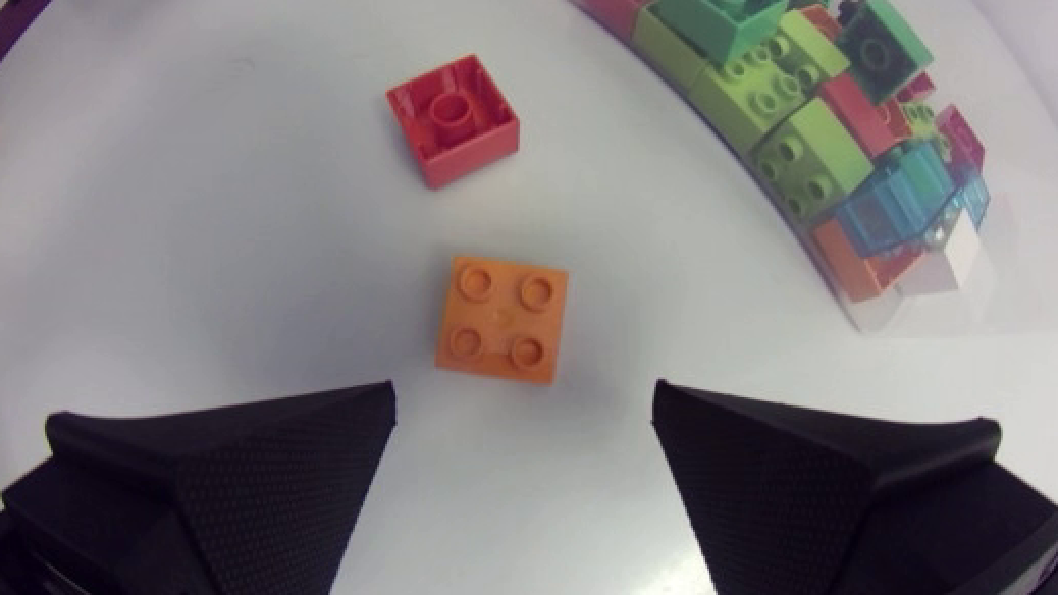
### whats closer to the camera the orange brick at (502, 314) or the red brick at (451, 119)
The orange brick

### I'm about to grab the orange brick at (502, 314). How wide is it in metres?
0.031 m

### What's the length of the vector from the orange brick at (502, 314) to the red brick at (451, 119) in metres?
0.067 m

